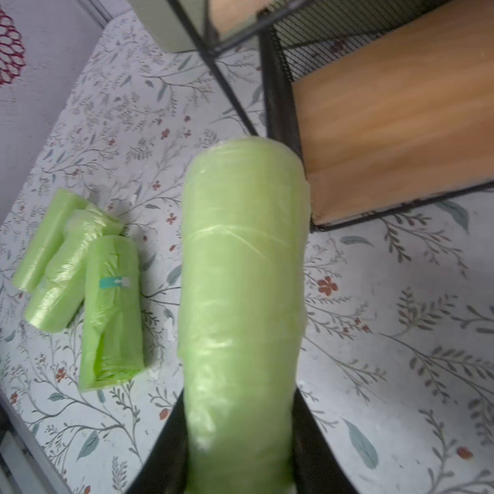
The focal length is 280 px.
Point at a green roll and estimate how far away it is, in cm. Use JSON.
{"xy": [247, 187], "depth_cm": 8.1}
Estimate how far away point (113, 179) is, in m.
0.418
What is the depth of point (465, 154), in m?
0.182
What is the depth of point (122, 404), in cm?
27.1
